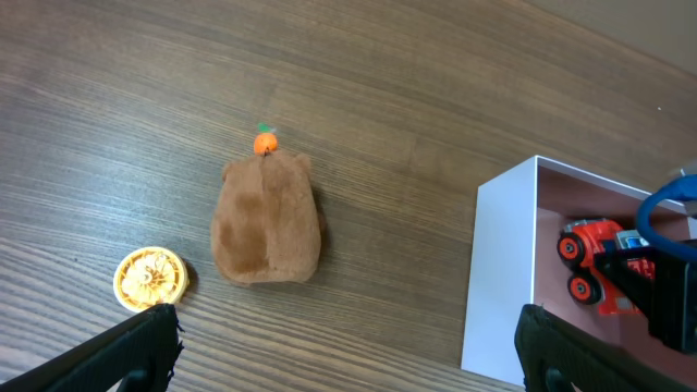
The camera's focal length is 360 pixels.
**Trimming a strip off just one side edge, which side, left or right, would you crop to cut out the red toy car but keep the plush?**
right

**Would sliding the red toy car rightward in the image start closing the horizontal gap to the plush?**
no

